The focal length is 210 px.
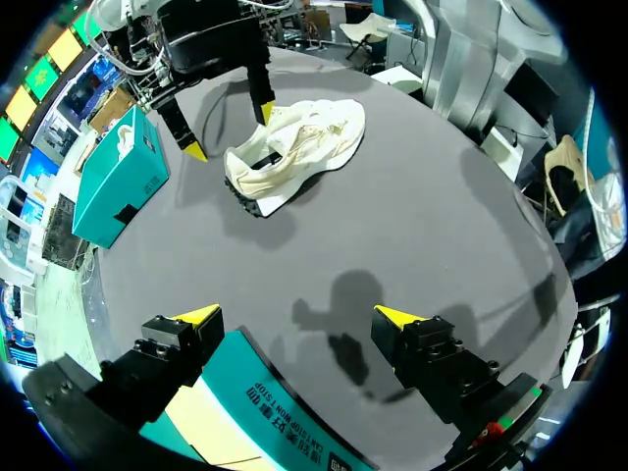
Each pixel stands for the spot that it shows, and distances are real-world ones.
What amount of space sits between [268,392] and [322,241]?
231mm

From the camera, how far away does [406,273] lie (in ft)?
0.92

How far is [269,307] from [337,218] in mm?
172

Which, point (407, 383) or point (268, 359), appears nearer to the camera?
point (407, 383)

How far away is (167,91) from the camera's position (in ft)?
0.42

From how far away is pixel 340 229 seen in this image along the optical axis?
0.32 m

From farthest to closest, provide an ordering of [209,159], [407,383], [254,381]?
[209,159], [254,381], [407,383]

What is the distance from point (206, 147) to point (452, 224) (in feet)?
1.80

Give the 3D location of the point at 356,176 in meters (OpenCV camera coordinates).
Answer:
(0.086, -0.102, 0.344)

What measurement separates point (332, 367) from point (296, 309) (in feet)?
0.33

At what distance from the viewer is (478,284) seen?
250 millimetres

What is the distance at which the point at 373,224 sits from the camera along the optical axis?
1.024 feet

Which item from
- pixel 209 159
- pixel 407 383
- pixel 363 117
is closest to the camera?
pixel 407 383

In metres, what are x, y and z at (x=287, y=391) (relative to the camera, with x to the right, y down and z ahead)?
(-0.030, 0.232, 0.244)

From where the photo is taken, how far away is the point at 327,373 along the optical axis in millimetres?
248

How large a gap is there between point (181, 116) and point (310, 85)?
0.44m

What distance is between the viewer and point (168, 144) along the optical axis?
48.0 centimetres

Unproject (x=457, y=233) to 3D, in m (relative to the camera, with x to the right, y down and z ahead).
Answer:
(0.254, -0.003, 0.284)

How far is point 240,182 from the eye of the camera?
282 mm

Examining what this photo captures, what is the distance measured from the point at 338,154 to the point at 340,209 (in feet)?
0.32

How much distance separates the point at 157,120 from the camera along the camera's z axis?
0.57m

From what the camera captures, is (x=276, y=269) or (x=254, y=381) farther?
(x=276, y=269)
